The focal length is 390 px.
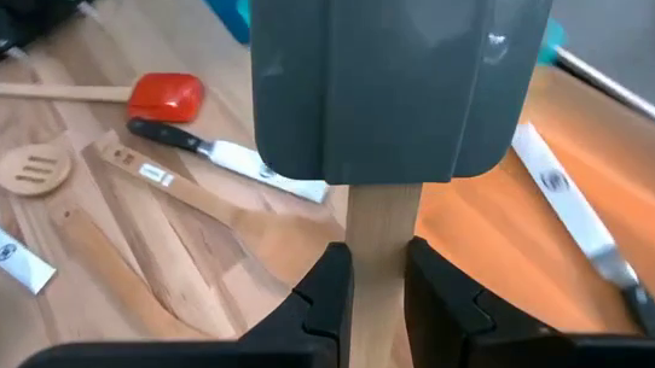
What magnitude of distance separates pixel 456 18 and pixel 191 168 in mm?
374

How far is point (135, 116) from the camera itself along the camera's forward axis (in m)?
0.44

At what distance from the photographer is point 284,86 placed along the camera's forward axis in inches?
3.20

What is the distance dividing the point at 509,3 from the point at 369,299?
3.12 inches

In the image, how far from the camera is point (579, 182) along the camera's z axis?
324 mm

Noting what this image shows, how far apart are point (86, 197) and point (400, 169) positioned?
42.6 cm

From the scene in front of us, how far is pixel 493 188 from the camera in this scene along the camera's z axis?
335mm

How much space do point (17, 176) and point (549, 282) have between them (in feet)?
1.78

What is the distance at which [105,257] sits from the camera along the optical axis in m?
0.38

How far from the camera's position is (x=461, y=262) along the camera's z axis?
0.32m

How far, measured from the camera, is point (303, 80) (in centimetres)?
8.0

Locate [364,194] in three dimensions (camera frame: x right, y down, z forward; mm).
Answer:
(9, 3, 93)

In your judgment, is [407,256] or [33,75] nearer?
[407,256]

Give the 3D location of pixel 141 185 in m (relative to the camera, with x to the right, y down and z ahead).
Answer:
(-0.191, 0.001, 0.410)

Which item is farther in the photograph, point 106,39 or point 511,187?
point 106,39

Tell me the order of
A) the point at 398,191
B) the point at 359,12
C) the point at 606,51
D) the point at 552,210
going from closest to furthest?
1. the point at 359,12
2. the point at 398,191
3. the point at 552,210
4. the point at 606,51

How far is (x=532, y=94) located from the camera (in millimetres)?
326

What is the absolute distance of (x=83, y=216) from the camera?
40.5cm

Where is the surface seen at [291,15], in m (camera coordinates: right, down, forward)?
(-0.007, -0.032, 0.075)

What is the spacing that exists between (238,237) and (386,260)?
0.903ft

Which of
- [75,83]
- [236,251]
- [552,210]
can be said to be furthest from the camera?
[75,83]

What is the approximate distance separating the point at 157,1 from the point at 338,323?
58.3 cm

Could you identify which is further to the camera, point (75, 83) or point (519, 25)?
point (75, 83)
